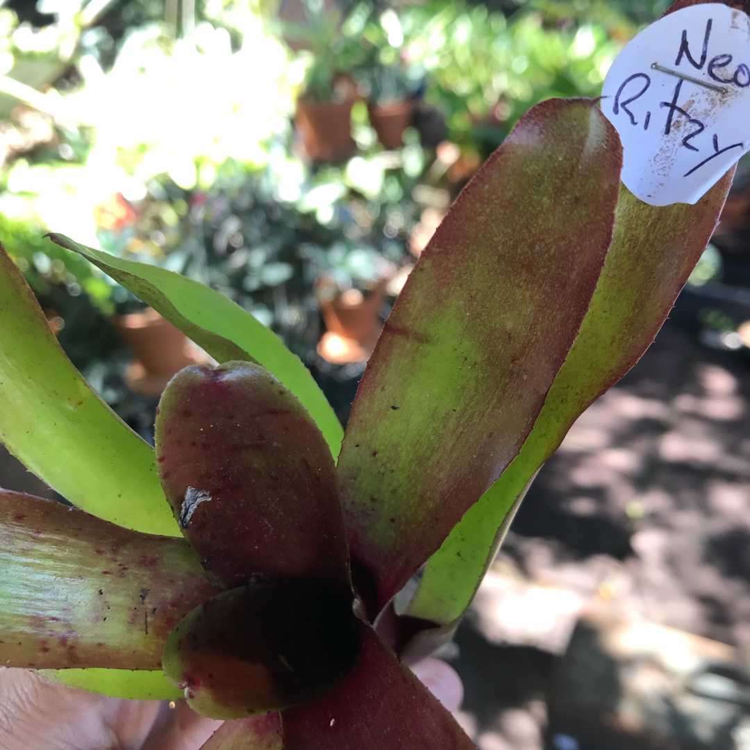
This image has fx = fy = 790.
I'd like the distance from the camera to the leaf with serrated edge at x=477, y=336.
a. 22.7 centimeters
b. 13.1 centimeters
b
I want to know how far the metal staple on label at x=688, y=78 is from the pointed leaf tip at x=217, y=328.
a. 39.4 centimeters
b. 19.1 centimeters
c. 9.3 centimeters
c
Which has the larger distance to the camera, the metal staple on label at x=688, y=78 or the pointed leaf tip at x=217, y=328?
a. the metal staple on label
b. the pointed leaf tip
b
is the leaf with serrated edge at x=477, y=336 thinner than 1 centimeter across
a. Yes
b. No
b
